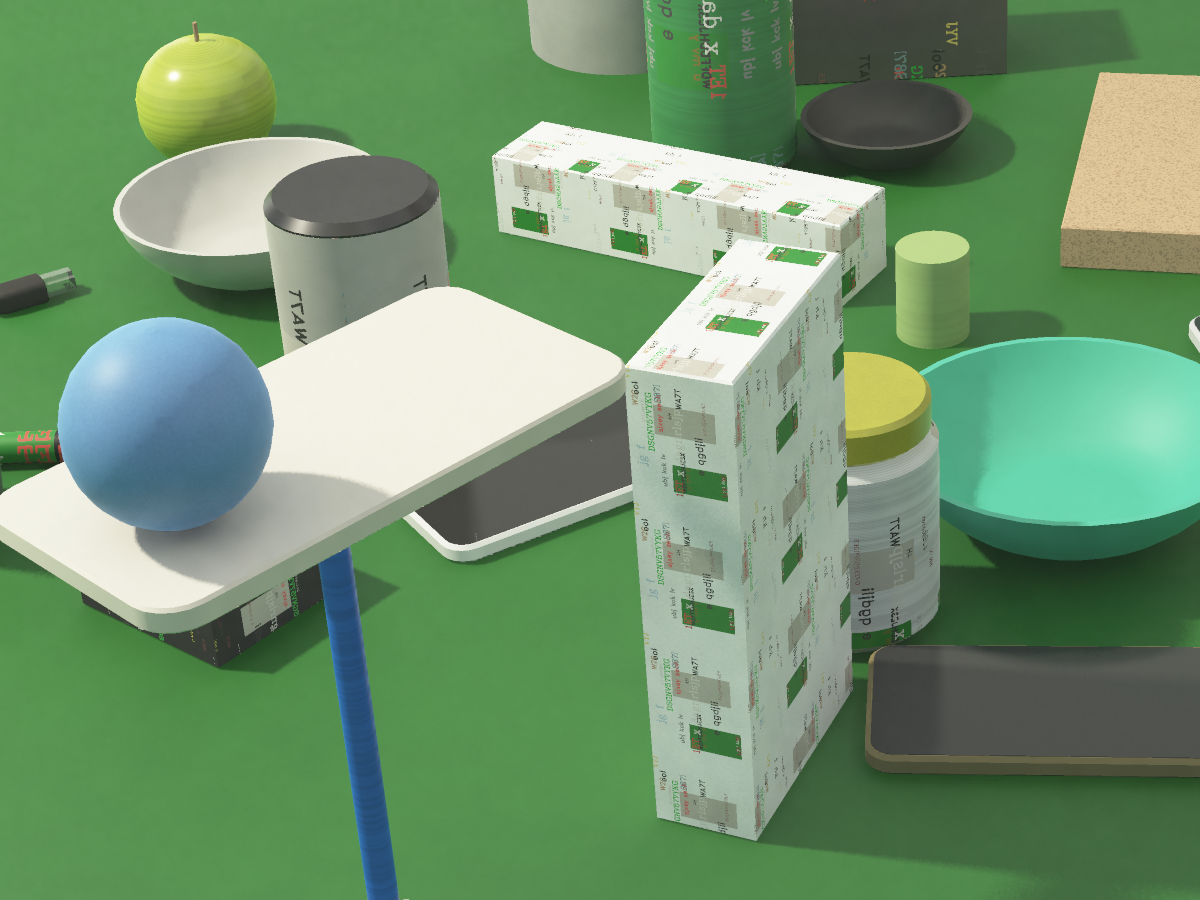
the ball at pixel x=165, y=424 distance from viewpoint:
69.4 centimeters
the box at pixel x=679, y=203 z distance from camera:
127.0 centimeters
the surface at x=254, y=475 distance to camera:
71.7 centimeters
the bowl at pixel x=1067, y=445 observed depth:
111.7 centimeters
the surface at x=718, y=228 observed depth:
126.4 centimeters
